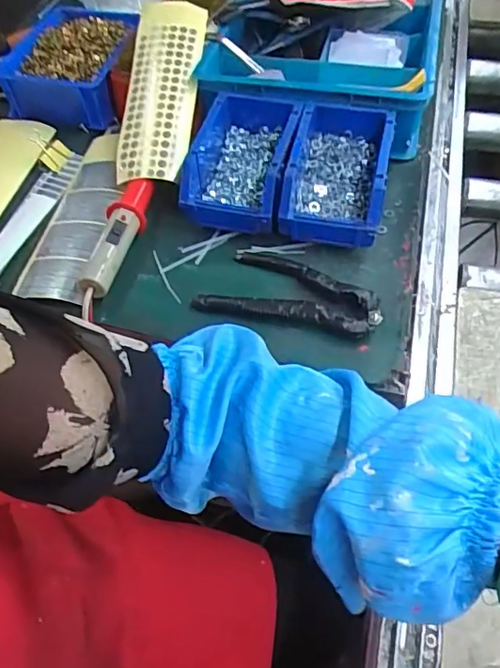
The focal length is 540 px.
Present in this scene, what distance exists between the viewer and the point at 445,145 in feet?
2.35

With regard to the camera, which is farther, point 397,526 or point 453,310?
point 453,310

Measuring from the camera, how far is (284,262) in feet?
1.84

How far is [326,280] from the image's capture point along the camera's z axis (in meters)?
0.53

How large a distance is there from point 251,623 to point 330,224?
426 millimetres

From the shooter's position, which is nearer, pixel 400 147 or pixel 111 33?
pixel 400 147

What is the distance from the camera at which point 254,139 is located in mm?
641

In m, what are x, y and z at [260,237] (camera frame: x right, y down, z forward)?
(0.012, -0.104, 0.579)

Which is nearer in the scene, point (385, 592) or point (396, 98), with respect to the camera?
point (385, 592)

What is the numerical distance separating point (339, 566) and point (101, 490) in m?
0.13

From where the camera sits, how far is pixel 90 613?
500 mm

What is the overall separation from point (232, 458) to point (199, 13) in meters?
0.63

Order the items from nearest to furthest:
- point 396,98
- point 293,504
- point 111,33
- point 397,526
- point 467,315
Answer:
point 397,526, point 293,504, point 467,315, point 396,98, point 111,33

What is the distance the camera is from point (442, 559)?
0.21 m

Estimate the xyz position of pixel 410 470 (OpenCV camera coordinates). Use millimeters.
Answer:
(65, 55, 216)

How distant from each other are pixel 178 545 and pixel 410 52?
2.192 ft

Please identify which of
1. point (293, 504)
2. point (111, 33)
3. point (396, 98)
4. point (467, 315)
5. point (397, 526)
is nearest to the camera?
point (397, 526)

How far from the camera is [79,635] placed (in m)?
0.49

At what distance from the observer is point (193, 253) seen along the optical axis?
1.892ft

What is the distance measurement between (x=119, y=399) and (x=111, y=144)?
53.9cm

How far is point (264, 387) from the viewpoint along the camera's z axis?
0.28m

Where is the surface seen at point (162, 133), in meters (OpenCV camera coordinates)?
(-0.102, -0.233, 0.623)

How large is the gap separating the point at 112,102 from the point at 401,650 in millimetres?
672
